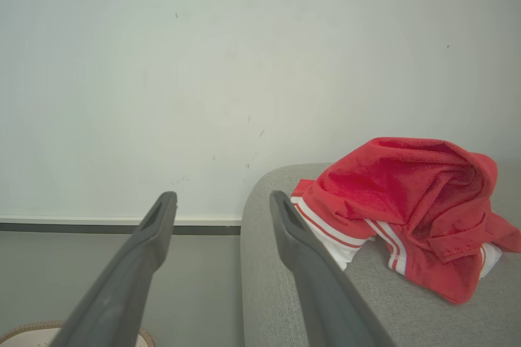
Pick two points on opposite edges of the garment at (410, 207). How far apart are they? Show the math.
Actual size ≈ 13.2 cm
Edge pixels: (392, 268), (432, 139)
Apparent size = √((432 − 392)² + (268 − 139)²) = 135 px
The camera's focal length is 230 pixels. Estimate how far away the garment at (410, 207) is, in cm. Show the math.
Distance = focal length × actual size ÷ apparent size = 230 × 13.2 ÷ 135 = 22.5 cm
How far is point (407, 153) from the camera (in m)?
0.214
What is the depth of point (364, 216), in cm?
23.3
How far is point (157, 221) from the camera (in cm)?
9.2
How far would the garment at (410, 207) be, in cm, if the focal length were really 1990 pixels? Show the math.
Distance = focal length × actual size ÷ apparent size = 1990 × 13.2 ÷ 135 = 194.6 cm
